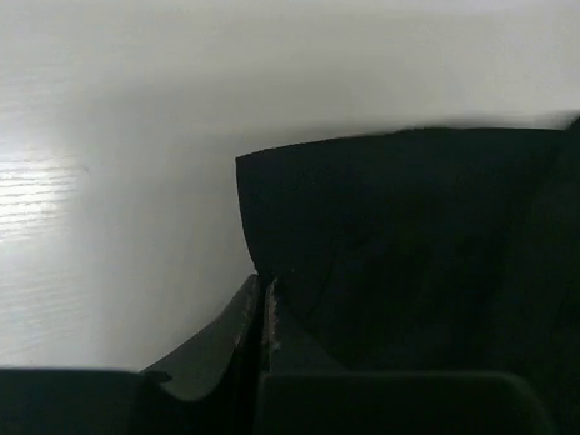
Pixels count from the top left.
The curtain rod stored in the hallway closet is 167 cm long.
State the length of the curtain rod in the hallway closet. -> 167 cm
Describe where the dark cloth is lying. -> The dark cloth is on a pale, smooth surface.
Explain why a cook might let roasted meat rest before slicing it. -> Resting helps the meat keep more of its juices when it is cut.
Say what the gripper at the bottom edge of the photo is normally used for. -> Grasping and holding objects
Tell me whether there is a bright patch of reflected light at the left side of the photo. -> Yes, there is.
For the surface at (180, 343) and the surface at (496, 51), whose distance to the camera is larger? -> the surface at (496, 51)
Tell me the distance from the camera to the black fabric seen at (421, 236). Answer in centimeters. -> 36.8cm
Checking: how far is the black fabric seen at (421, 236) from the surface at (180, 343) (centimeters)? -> 18.9cm
